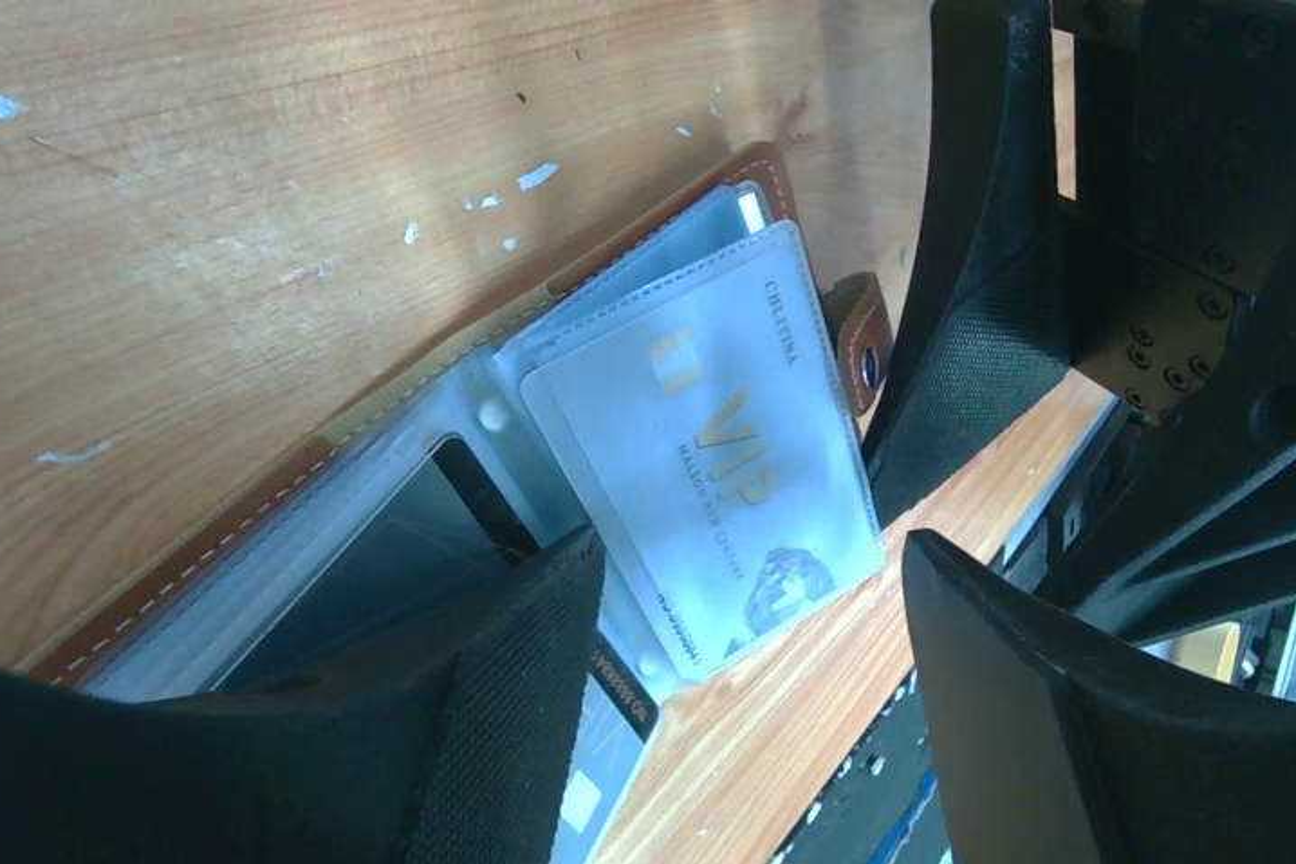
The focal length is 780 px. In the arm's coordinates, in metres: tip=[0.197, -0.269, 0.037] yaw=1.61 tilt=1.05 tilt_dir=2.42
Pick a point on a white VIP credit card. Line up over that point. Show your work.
White VIP credit card: pixel (686, 404)
Spot straight below the gripper: (700, 524)
Error right in the picture ≈ -0.006 m
Error up in the picture ≈ 0.025 m
Picture right, in the arm's axes = (cos(yaw), sin(yaw)) = (cos(1.61), sin(1.61)) = (-0.039, 0.999)
Picture up, in the arm's axes = (-sin(yaw), cos(yaw)) = (-0.999, -0.039)
Move = error right × picture right + error up × picture up = -0.006 × (-0.039, 0.999) + 0.025 × (-0.999, -0.039) = (-0.025, -0.007) m
Target = tip + move = (0.197, -0.269) + (-0.025, -0.007) = (0.172, -0.276) m
Length of the move = √((-0.025)² + (-0.007)²) = 0.026 m
Lined up before the move (within 0.02 m)? 0.026 ≥ 0.02, so no
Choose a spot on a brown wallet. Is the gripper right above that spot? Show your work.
Brown wallet: pixel (148, 590)
Spot straight below the gripper: (700, 524)
Error right in the picture ≈ -0.087 m
Error up in the picture ≈ 0.006 m (as if seen from straight overhead; perspective puts the point's pixel below the landing spot)
Picture right, in the arm's axes = (cos(yaw), sin(yaw)) = (cos(1.61), sin(1.61)) = (-0.039, 0.999)
Picture up, in the arm's axes = (-sin(yaw), cos(yaw)) = (-0.999, -0.039)
Move = error right × picture right + error up × picture up = -0.087 × (-0.039, 0.999) + 0.006 × (-0.999, -0.039) = (-0.003, -0.087) m
Target = tip + move = (0.197, -0.269) + (-0.003, -0.087) = (0.194, -0.356) m
Length of the move = √((-0.003)² + (-0.087)²) = 0.087 m
Lined up (within 0.02 m)? 0.087 ≥ 0.02, so no
